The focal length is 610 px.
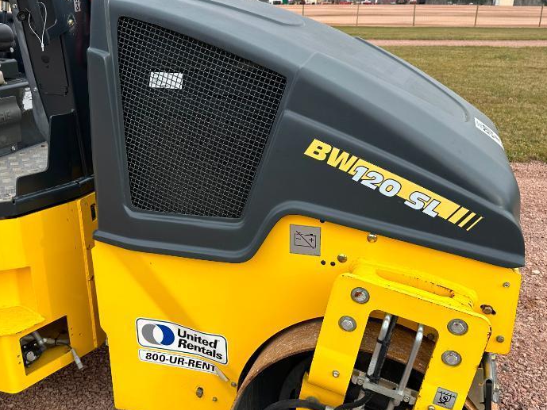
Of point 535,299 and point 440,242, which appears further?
point 535,299

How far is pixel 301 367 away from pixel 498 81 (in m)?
11.6

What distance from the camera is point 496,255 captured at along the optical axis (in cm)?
190

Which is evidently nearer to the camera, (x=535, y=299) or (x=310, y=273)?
(x=310, y=273)

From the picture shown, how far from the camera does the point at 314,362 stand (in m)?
1.95

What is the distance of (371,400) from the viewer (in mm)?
2203

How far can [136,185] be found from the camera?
2.16 meters

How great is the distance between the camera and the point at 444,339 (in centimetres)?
181

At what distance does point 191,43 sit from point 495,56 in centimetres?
1659

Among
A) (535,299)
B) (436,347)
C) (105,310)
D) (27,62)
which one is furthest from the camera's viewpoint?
(535,299)

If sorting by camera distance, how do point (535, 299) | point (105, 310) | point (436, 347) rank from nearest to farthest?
point (436, 347) → point (105, 310) → point (535, 299)

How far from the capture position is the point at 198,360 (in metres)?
2.32

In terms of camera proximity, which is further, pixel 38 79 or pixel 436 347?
pixel 38 79

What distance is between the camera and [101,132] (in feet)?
6.86

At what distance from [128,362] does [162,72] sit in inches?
45.7

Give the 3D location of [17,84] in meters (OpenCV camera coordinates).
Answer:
(-1.30, -0.61, 3.08)

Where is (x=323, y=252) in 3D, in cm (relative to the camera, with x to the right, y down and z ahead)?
(17, 16, 202)

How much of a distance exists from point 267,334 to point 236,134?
73 cm

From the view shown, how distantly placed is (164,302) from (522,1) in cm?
6837

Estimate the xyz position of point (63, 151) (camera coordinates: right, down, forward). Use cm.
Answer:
(-85, -21, 245)

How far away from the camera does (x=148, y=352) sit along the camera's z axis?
7.75 feet

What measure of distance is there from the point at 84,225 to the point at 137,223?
500 mm

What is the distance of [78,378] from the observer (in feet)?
10.3
